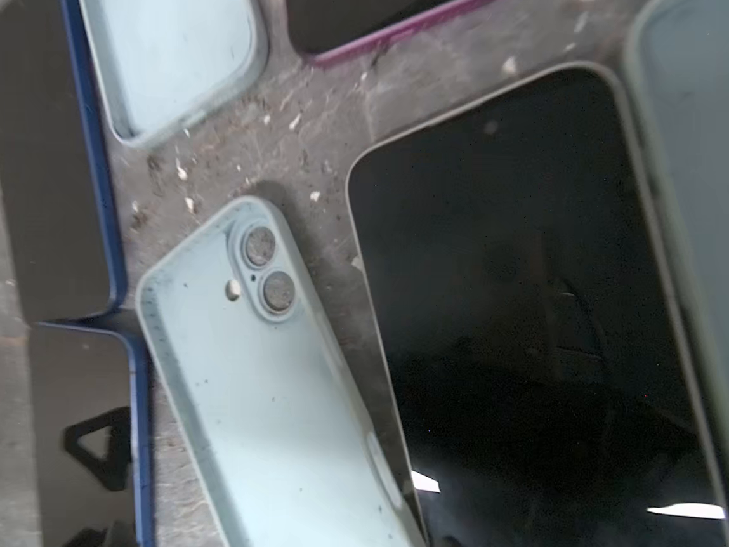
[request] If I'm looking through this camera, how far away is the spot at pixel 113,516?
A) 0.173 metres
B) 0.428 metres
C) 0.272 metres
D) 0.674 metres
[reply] A
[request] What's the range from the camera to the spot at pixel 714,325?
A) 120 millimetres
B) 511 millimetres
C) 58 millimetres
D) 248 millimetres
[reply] A
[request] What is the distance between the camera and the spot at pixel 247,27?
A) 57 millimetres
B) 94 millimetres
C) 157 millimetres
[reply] C
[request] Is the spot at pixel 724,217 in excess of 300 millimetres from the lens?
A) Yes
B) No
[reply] B
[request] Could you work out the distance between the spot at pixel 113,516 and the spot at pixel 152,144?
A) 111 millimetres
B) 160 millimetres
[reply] B
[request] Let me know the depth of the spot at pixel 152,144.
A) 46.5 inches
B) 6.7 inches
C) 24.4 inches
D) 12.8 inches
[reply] B
